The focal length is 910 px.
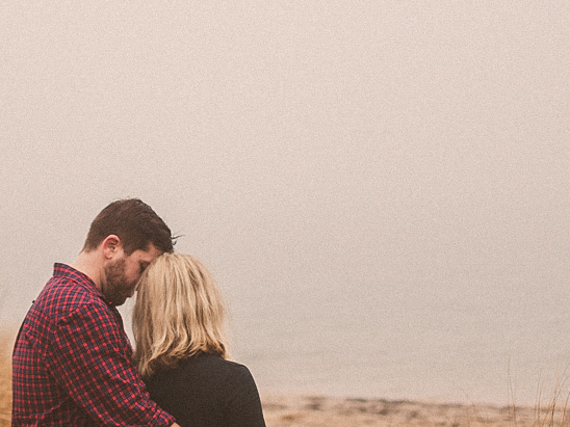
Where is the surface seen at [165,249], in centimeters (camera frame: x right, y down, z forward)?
(-39, 12, 291)

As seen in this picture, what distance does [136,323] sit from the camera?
276cm

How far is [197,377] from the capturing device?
8.66ft

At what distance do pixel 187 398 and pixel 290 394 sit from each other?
9235mm

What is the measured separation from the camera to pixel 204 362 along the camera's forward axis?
2.66 metres

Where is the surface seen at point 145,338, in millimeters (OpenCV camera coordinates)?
(-425, 379, 2716)

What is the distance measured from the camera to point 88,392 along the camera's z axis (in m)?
2.54

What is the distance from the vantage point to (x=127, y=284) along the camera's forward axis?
2.81m

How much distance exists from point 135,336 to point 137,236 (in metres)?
0.31

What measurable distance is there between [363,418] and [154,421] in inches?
309

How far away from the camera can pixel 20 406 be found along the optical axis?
270cm

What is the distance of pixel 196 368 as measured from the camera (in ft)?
8.71

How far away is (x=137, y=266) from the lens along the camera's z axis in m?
2.84

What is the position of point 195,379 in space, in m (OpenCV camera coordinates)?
(-0.27, 0.49, 2.64)

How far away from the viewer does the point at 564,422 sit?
4.27 meters
